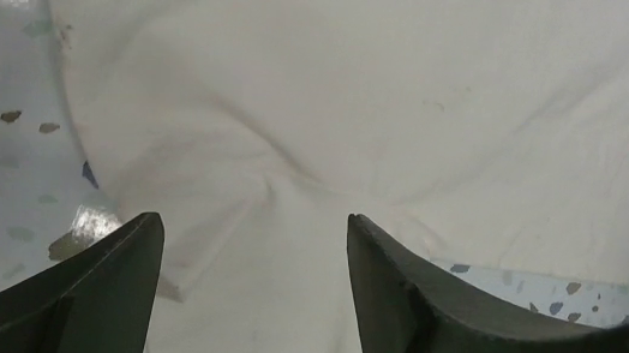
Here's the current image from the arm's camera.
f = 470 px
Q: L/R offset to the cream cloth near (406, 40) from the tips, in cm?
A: 9.1 centimeters to the right or so.
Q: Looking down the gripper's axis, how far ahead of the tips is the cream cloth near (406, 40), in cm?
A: Roughly 16.8 centimeters.
